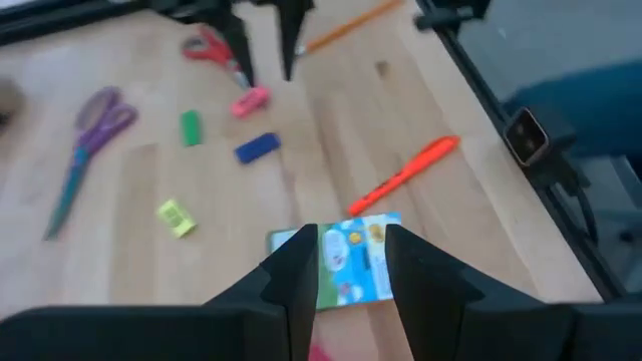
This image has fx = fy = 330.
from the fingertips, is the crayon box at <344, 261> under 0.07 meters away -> Nope
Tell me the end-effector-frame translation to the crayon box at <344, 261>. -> 0.007 meters to the right, 0.095 meters down and 0.132 meters forward
